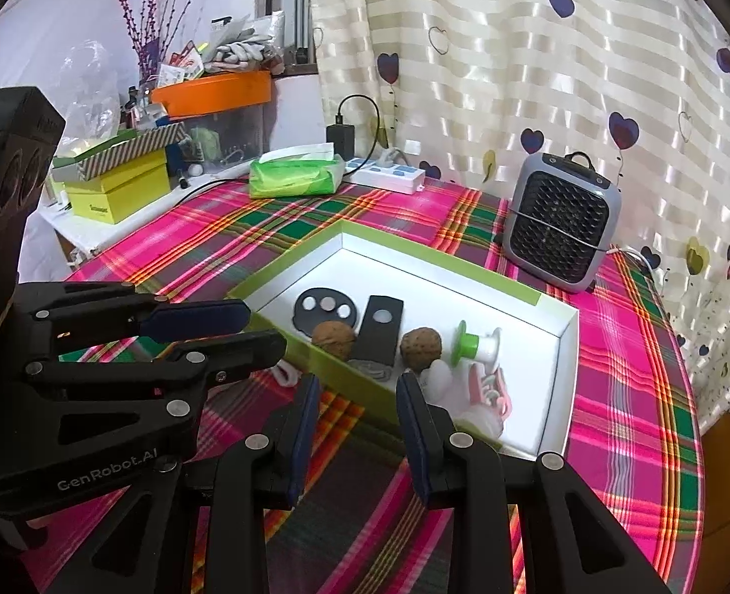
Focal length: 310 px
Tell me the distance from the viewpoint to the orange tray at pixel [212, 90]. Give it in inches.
17.0 in
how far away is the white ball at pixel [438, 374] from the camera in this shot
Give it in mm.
175 mm
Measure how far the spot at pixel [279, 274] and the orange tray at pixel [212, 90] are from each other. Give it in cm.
46.4 cm
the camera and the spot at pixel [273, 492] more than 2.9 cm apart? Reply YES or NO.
YES
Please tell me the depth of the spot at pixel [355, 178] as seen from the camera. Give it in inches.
19.0 in
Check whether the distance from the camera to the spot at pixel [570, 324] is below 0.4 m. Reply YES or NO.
YES
